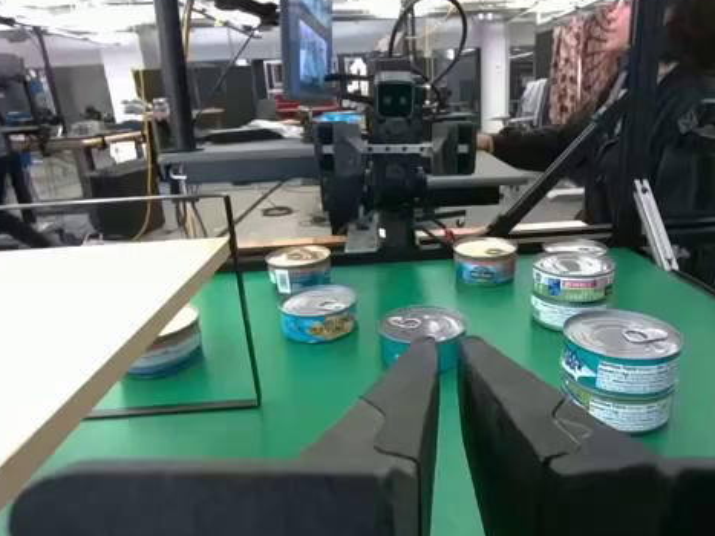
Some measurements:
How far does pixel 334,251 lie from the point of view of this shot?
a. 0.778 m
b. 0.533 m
a

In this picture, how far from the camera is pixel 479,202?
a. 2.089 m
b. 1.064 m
b

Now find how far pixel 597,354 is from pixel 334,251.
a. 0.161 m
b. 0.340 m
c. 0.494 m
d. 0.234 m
c

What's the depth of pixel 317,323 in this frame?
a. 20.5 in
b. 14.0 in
a

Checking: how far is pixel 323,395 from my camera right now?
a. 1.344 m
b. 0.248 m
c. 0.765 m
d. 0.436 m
d

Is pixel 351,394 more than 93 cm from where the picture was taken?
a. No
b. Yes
a

